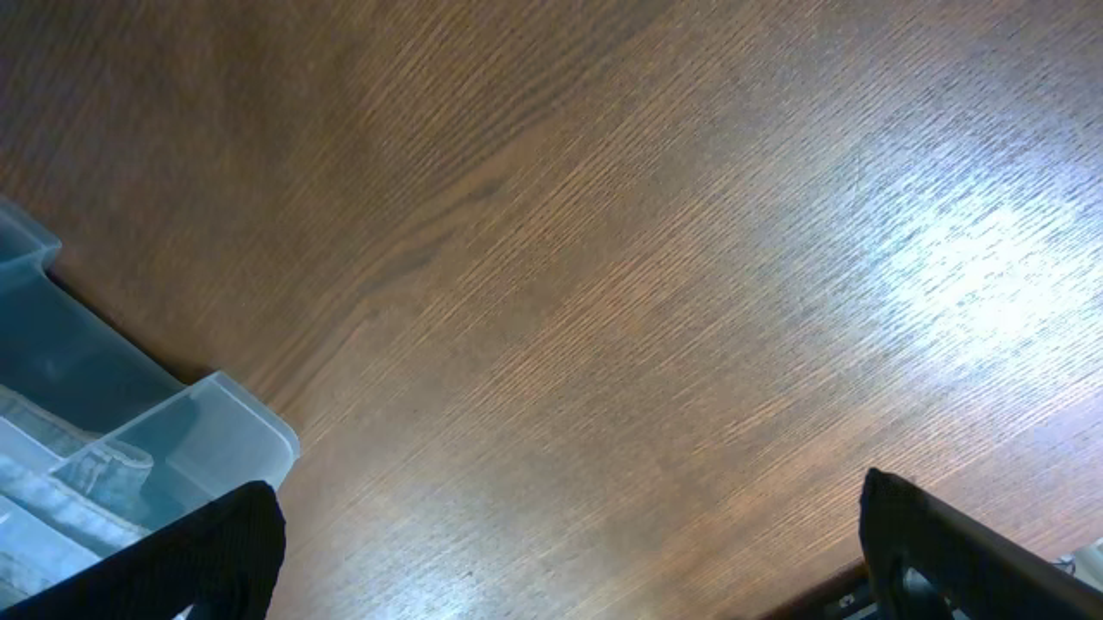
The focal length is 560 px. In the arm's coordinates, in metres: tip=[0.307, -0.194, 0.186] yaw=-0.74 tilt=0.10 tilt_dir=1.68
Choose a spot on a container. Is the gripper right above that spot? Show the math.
Container: at (128, 445)
Going straight down, the gripper lands at: (578, 239)
Offset right in the image: about -0.216 m
Offset up in the image: about -0.094 m
Image right, in the arm's axes = (cos(yaw), sin(yaw)) = (cos(-0.74), sin(-0.74)) = (0.738, -0.674)
Image up, in the arm's axes = (-sin(yaw), cos(yaw)) = (0.674, 0.738)
Move = offset right * image right + offset up * image up = -0.216 * (0.738, -0.674) + (-0.094) * (0.674, 0.738) = (-0.223, 0.076) m
Goal = tip + move = (0.307, -0.194) + (-0.223, 0.076) = (0.084, -0.118) m
Length of the move = sqrt((-0.223)^2 + 0.076^2) = 0.236 m
Lined up (within 0.02 m)? 0.236 >= 0.02, so no
